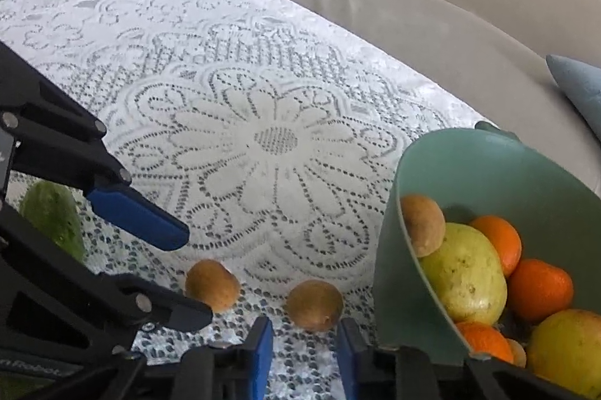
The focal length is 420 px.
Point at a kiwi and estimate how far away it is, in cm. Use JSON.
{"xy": [422, 218], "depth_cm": 17.2}
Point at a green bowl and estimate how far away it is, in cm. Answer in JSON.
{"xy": [553, 182], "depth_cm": 24.0}
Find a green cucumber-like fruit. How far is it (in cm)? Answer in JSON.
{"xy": [52, 218], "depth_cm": 16.9}
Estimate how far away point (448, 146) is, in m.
0.222
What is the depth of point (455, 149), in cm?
22.6
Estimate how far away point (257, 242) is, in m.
0.236
